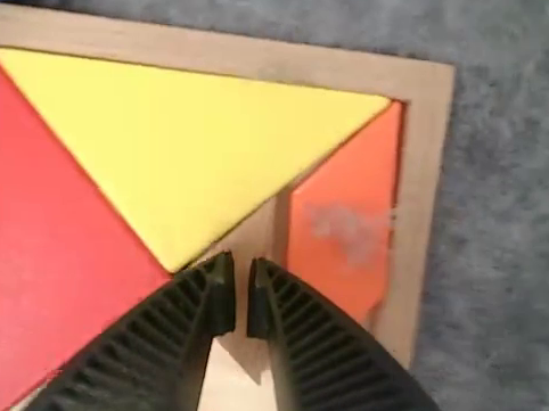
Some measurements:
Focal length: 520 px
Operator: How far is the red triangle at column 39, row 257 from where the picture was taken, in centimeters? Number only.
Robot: 12.6
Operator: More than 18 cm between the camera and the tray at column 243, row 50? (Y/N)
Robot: N.
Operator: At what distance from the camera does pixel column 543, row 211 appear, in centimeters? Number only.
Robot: 14.2
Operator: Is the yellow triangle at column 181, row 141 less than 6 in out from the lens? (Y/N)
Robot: Y.
